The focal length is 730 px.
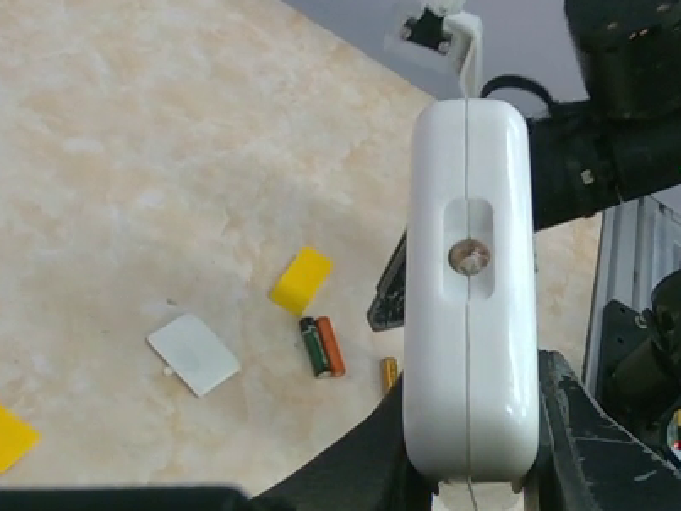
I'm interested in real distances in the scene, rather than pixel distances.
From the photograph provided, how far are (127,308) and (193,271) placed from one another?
0.171 ft

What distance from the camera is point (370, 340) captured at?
1.727 ft

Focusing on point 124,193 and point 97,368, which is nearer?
point 97,368

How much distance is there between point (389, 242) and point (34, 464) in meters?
0.297

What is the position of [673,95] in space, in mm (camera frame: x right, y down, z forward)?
(154, -75, 319)

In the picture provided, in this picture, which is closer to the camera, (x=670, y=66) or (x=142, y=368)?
(x=670, y=66)

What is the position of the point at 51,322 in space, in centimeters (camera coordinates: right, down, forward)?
(-15.9, 3.8, 45.0)

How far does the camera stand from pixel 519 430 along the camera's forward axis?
0.084 m

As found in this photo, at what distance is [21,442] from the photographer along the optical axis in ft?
1.272

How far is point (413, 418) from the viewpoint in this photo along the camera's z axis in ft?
0.291

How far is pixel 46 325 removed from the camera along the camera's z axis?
448mm

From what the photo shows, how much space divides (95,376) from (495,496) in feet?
1.238

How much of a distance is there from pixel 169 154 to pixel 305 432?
0.230 meters

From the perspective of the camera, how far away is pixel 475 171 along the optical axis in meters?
0.095

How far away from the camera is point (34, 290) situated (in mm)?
459

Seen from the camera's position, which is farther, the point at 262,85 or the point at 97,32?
the point at 262,85

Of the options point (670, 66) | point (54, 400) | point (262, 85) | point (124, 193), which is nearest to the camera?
point (670, 66)

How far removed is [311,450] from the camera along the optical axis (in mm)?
457

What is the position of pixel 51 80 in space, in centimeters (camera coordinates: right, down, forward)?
(-19.8, -12.2, 56.5)

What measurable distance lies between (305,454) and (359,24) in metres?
0.484

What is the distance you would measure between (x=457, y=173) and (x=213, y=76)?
22.44 inches

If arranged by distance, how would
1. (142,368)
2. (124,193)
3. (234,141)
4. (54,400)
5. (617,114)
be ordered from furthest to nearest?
(234,141) > (124,193) > (142,368) > (54,400) > (617,114)

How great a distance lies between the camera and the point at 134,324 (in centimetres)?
46.7
